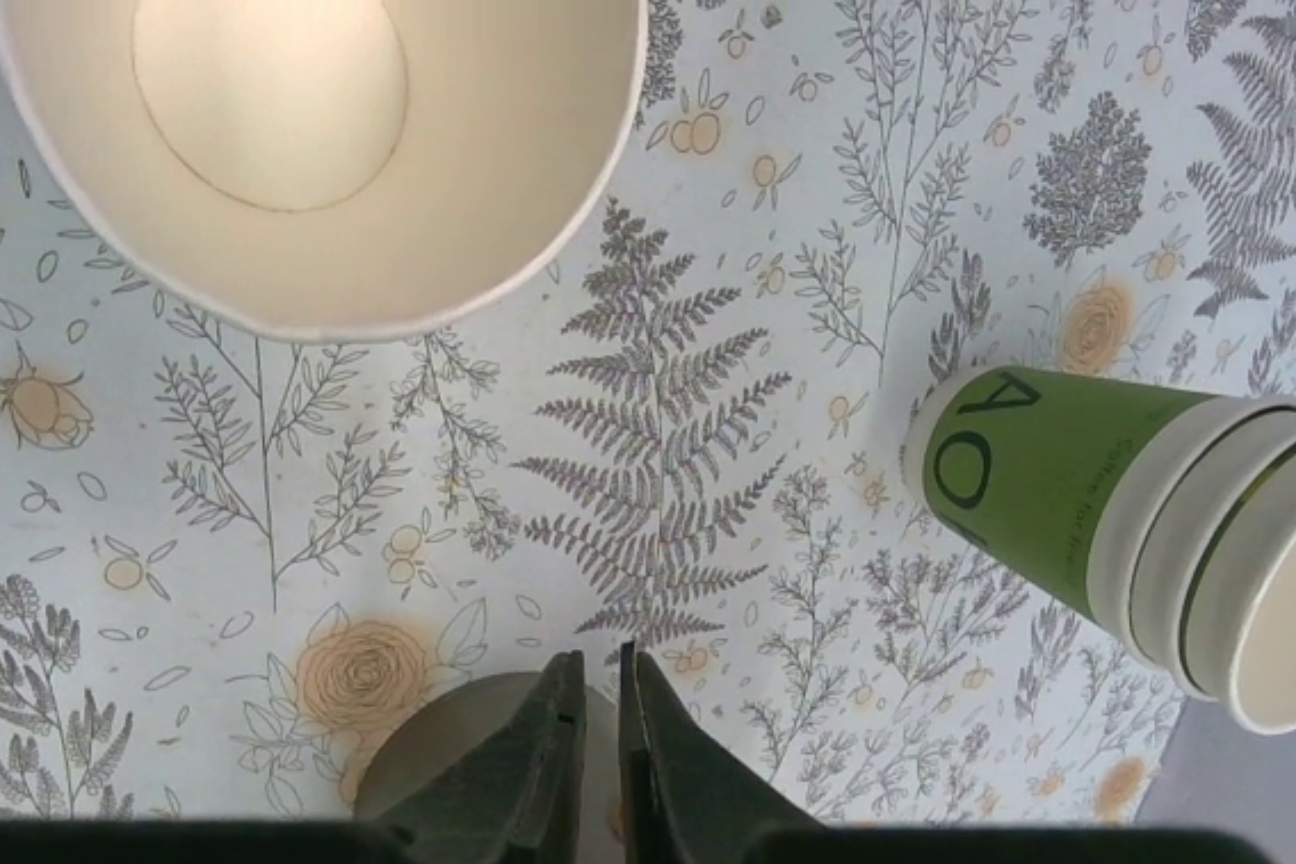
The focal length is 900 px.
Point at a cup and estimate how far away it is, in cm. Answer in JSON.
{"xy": [327, 169], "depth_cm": 22.2}
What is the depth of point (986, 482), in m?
0.30
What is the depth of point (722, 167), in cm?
26.9
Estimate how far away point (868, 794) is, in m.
0.42
